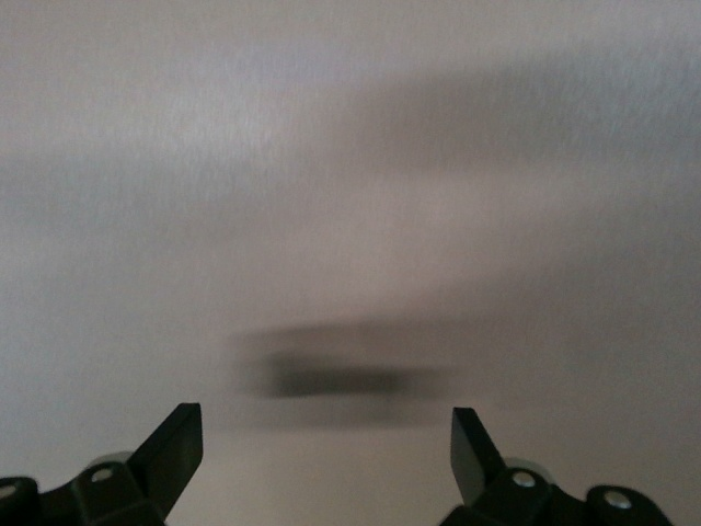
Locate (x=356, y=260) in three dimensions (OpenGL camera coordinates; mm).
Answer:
(1, 3, -160)

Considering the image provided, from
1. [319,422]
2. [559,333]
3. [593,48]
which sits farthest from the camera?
[319,422]

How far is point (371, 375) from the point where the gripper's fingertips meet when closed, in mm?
27

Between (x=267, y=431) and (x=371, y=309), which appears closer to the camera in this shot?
(x=371, y=309)

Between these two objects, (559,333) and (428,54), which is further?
(559,333)

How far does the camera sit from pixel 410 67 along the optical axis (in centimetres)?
13.8

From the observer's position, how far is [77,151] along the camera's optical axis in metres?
0.16

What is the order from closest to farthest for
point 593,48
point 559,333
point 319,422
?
point 593,48, point 559,333, point 319,422

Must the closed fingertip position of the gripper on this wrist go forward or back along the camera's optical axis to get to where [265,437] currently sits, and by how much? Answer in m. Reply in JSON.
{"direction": "forward", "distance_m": 0.024}

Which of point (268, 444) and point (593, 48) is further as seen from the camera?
point (268, 444)

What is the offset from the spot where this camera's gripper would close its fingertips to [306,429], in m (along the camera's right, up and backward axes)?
(-0.011, -0.008, -0.021)

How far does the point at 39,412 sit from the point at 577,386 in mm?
238

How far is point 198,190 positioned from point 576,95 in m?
0.13

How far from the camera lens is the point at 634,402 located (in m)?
0.17

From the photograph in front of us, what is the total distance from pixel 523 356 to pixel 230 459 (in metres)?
0.14

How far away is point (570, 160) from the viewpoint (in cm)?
14.2

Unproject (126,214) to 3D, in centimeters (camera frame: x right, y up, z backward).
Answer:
(-8.8, 2.1, -16.2)

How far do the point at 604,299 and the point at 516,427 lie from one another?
0.06 m

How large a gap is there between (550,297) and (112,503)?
14.8cm

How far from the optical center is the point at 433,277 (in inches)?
6.25

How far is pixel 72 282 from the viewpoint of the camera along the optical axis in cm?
17.4

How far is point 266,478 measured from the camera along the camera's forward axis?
0.641 ft

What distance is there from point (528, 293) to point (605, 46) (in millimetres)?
84

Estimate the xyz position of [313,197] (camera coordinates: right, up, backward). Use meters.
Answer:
(-0.015, 0.025, -0.154)

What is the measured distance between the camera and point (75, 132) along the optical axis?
0.509 feet

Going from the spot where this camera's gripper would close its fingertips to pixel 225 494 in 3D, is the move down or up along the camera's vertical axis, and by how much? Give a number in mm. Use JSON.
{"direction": "down", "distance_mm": 46}

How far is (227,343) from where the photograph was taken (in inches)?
6.90
